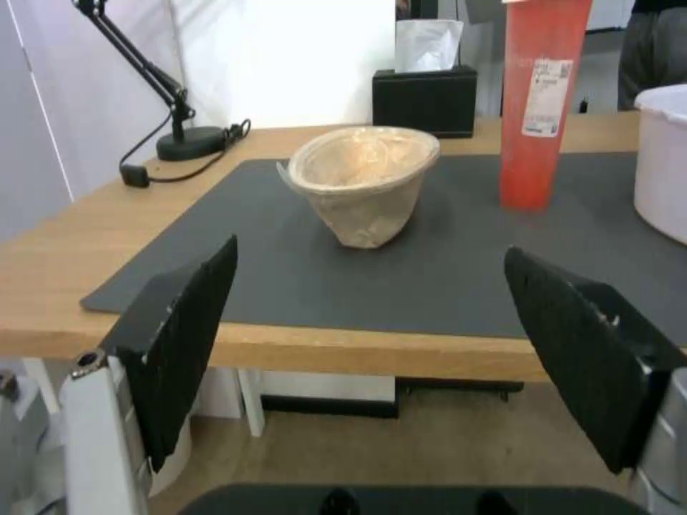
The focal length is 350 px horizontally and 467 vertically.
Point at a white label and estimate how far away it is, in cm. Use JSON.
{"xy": [546, 97], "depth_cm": 35.5}
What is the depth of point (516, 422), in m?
1.151
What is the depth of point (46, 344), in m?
0.311
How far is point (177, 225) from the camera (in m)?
0.446
